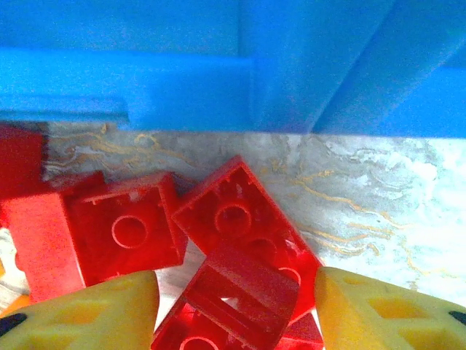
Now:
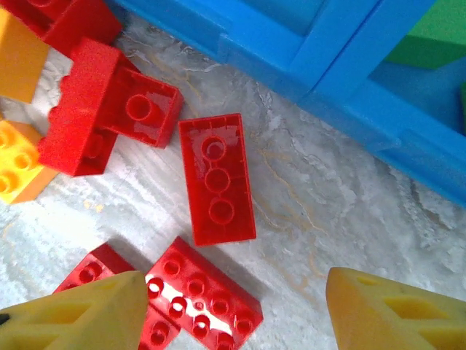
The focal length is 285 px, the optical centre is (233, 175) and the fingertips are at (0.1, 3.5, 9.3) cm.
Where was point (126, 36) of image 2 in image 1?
[53, 138]
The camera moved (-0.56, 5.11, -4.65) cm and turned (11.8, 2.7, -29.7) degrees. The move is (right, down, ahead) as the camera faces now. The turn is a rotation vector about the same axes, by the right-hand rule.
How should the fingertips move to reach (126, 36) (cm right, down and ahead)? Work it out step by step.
Match in image 1: (53, 138)
Lens distortion: small
Corrected for the turn = (53, 138) rotated by (-11.8, -2.7, 29.7) degrees = (69, 107)
Disparity in y = 107 - 36 = 71 px
Pixels from centre = 107 - 175 = -68 px
Depth = (focal length * move down - pixels from centre * move ahead) / disparity = (285 * 5.11 - (-68) * (-4.65)) / 71 = (1456.35 - 316.2) / 71 = 1140.15 / 71 = 16.1 cm
Right of the camera = (x - centre x) * depth / focal length = (126 - 233) * 16.1 / 285 = -6.0 cm
Down from the camera = (y - centre y) * depth / focal length = (36 - 175) * 16.1 / 285 = -7.9 cm
Offset = (right, down, depth) - fingertips = (-6.0, -7.9, 16.1) - (0.1, 3.5, 9.3) = (-6.1, -11.4, 6.8) cm
If I closed now, would that point be between the fingertips? no
